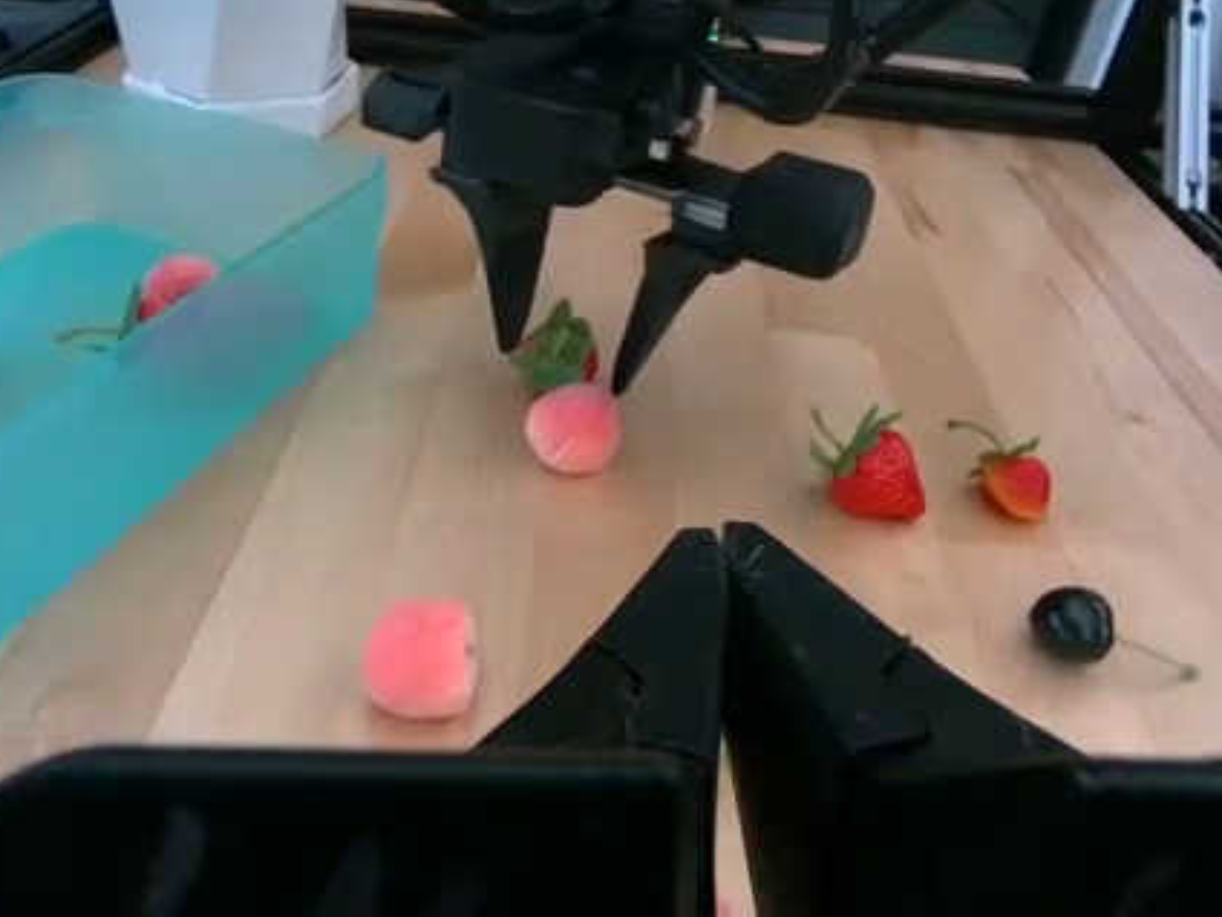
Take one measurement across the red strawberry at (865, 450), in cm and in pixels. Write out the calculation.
Real span ≈ 3.8 cm
Opposite edges: (864, 414), (869, 517)
Span in the image = √((869 − 864)² + (517 − 414)²) = 103 px
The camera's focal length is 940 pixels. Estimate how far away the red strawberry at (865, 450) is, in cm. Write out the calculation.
Distance from the camera = focal length × real span ÷ span in the image = 940 × 3.8 ÷ 103 = 34.7 cm
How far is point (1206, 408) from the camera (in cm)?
42.7
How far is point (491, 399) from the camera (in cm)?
37.6
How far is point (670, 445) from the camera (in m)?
0.364
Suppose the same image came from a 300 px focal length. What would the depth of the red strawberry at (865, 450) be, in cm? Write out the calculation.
Distance from the camera = focal length × real span ÷ span in the image = 300 × 3.8 ÷ 103 = 11.1 cm
